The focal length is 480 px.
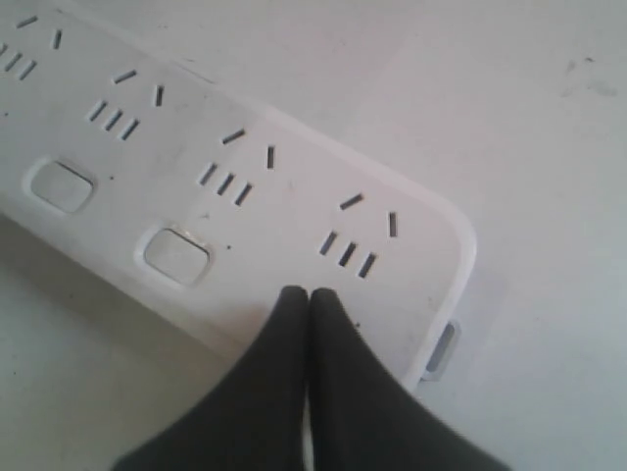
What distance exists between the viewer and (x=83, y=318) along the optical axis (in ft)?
0.48

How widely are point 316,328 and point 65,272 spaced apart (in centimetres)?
9.2

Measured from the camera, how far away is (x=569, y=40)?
0.21 meters

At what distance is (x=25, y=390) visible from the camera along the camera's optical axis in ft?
0.47

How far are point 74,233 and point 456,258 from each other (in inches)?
3.87

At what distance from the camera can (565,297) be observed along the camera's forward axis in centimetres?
17.7

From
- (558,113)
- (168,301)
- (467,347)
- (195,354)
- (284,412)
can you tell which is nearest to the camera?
(284,412)

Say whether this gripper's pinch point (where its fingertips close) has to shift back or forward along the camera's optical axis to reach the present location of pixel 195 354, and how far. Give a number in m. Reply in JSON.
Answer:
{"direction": "forward", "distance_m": 0.025}

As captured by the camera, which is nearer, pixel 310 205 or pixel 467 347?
pixel 310 205

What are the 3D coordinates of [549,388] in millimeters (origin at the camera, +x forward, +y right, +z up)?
(168, 82, -59)

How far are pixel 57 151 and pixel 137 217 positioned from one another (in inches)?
1.17

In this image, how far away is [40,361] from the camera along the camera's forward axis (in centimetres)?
14.4

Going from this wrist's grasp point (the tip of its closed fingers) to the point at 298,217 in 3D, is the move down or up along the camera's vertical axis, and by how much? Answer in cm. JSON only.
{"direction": "up", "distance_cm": 3.2}

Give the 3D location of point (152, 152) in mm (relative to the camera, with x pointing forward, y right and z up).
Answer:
(132, -44, 17)

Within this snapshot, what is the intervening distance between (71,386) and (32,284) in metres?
0.03

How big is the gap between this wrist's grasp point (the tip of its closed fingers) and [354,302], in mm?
15

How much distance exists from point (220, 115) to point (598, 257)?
0.481 feet

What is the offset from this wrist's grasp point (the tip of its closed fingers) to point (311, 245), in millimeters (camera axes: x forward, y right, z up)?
(5, 0, 24)

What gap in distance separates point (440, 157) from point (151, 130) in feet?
0.36

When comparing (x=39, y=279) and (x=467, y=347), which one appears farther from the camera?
(x=467, y=347)

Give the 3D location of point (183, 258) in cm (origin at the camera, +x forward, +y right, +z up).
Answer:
(12.4, -3.3, -1.1)

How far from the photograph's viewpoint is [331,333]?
9.9cm

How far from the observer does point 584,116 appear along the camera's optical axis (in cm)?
19.7

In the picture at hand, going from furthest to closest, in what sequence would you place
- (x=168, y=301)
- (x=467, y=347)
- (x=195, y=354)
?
(x=467, y=347), (x=195, y=354), (x=168, y=301)

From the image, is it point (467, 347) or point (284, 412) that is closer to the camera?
point (284, 412)

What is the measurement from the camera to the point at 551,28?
8.20 inches

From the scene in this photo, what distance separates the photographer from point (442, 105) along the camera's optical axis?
195 mm
